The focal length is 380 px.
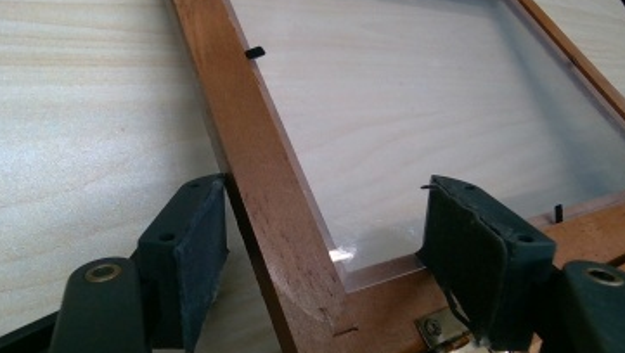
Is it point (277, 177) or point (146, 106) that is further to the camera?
point (146, 106)

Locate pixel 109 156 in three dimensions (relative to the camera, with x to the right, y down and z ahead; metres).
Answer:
(-0.066, -0.006, 0.119)

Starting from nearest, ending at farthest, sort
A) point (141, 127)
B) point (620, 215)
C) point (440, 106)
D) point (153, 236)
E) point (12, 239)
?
point (153, 236), point (12, 239), point (141, 127), point (620, 215), point (440, 106)

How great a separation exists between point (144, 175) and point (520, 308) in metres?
0.110

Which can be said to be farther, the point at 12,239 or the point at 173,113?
the point at 173,113

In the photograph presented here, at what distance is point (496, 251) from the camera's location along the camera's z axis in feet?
0.233

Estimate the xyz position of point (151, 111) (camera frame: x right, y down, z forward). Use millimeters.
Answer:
(-57, -23, 131)

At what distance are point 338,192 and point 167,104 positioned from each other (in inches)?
2.92

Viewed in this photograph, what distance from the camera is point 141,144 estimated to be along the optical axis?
0.125 meters

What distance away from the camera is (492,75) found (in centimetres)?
25.0

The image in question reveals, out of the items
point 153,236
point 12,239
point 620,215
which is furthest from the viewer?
point 620,215

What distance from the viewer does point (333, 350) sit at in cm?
7.9

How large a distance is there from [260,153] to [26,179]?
7.0 centimetres

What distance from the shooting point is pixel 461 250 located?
8.2 centimetres

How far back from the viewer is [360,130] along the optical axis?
0.573ft

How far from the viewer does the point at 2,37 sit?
11.7 centimetres

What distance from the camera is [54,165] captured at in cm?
11.0

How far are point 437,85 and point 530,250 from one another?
166mm

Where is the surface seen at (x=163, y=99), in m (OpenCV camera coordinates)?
(-0.054, -0.028, 0.135)

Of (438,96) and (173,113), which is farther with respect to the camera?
(438,96)

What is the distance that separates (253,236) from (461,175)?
0.466 feet

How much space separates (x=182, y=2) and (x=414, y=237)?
0.128 meters

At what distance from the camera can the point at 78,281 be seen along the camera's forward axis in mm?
58
